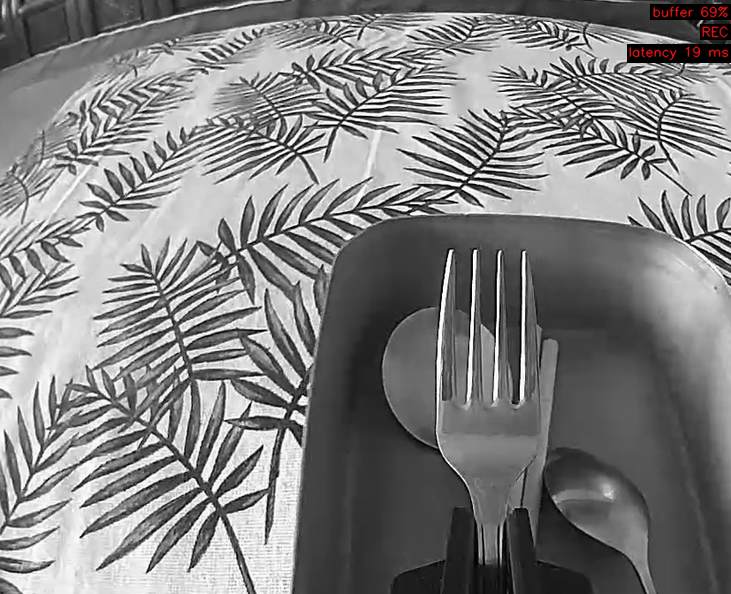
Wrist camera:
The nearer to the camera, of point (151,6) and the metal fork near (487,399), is the metal fork near (487,399).
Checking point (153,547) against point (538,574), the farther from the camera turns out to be point (153,547).
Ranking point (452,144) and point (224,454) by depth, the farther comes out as point (452,144).
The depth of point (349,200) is 11 inches.
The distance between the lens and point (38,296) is 10 inches.
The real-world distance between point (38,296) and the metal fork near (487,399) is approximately 10 inches.
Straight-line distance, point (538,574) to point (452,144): 10 inches.
